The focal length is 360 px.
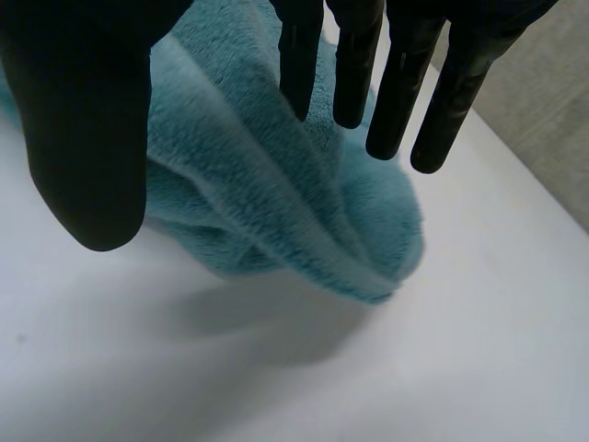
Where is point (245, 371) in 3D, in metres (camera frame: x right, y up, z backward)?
(-0.026, -0.087, -0.204)

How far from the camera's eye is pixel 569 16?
1.913 feet

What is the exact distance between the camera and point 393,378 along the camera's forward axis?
0.244 metres

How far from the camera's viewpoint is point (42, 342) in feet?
0.577

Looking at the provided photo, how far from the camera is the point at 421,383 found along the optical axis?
0.251 meters

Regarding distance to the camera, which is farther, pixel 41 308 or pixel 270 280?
pixel 270 280

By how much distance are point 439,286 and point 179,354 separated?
9.16 inches

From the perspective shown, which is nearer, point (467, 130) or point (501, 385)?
point (501, 385)

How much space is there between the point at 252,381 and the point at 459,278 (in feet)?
0.762

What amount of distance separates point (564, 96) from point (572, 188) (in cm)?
15.3

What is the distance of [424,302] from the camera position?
30.4 cm

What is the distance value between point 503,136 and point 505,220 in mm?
288

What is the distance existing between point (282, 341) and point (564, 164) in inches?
24.21

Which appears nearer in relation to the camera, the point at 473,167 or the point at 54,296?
the point at 54,296

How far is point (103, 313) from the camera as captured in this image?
192mm

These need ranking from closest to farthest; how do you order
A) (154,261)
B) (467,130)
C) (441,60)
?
(154,261) → (467,130) → (441,60)

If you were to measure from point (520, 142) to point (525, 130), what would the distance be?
2.2cm

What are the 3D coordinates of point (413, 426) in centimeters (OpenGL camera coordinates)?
(7.8, -13.4, -23.0)

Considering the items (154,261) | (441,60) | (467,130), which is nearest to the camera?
(154,261)

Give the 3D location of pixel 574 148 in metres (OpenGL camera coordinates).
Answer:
(0.462, 0.113, -0.585)

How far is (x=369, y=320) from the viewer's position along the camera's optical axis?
26.1 cm

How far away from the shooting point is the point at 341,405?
8.46 inches

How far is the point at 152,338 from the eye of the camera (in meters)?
0.194
